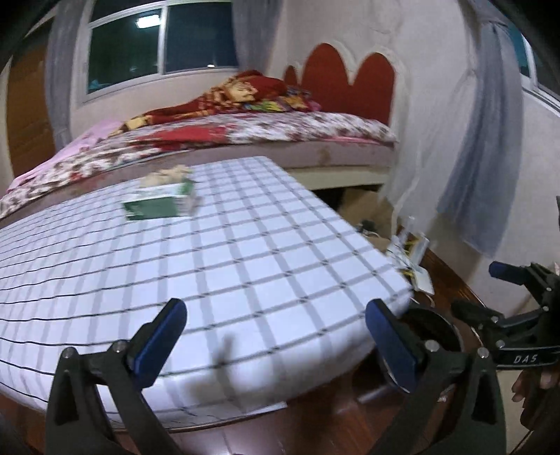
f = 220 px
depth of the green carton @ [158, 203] roughly 30.4 cm
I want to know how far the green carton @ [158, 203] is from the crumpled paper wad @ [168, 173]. roughly 12.3 cm
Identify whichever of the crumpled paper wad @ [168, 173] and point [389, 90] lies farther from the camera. point [389, 90]
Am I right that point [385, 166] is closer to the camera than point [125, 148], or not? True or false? false
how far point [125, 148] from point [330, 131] roughly 71.0 cm
